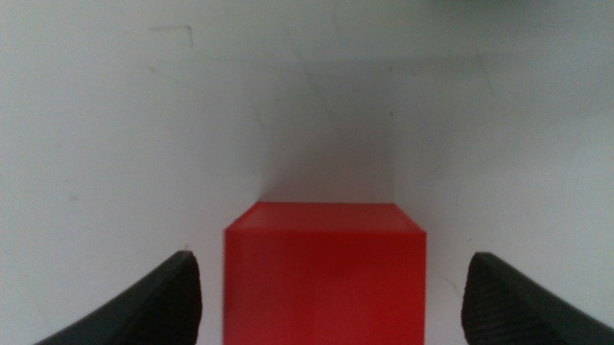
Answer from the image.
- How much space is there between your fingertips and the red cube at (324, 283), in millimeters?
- That's about 13 mm.
